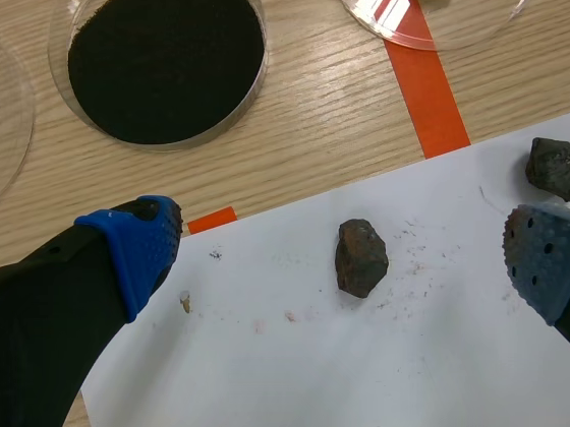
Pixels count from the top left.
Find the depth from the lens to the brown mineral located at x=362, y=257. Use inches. about 5.4 in
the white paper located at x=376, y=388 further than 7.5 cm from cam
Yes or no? yes
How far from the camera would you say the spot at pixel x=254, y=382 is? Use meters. about 0.158 m
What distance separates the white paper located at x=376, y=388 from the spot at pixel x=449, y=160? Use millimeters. about 96 mm
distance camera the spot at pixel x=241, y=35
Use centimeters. about 16.4 cm
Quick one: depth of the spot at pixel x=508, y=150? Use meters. about 0.161 m
